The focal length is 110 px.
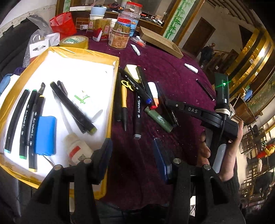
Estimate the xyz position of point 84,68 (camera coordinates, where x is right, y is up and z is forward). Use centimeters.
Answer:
(-13.1, 12.3, 25.1)

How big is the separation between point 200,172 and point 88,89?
0.793 feet

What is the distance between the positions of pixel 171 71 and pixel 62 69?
0.42m

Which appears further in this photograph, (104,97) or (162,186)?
(104,97)

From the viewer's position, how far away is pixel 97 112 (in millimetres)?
169

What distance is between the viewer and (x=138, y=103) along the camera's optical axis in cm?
23.5

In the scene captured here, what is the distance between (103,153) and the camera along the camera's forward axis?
0.09 m

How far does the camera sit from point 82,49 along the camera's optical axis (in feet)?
0.77

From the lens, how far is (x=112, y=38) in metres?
0.34

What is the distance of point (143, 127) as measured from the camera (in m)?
0.22

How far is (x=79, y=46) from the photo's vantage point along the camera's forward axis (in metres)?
0.26

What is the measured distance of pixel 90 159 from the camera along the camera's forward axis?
7.6 centimetres

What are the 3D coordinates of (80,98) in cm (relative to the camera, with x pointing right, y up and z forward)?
(-8.9, 2.6, 16.6)

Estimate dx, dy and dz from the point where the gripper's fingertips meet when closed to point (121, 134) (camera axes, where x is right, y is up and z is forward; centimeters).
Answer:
(-2.1, -0.6, 6.6)

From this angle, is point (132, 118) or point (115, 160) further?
point (132, 118)

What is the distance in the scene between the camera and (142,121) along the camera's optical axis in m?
0.23

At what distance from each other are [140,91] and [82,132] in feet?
0.51

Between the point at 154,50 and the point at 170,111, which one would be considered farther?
the point at 154,50

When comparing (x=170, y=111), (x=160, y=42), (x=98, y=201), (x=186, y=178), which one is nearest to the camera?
(x=186, y=178)

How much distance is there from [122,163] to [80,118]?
103mm

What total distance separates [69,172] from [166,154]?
0.08 metres

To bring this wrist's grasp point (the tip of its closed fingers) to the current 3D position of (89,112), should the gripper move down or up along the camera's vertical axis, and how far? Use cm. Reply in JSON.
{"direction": "up", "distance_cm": 3.5}

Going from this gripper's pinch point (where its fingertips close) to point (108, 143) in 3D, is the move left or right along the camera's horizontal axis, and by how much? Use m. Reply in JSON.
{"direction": "left", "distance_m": 0.024}

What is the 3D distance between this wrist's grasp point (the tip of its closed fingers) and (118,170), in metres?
0.07

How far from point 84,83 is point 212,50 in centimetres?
348.1

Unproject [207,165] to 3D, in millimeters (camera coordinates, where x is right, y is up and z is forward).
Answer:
(63, -43, 64)

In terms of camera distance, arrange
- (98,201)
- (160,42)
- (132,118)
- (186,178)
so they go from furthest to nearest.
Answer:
(160,42) → (132,118) → (98,201) → (186,178)
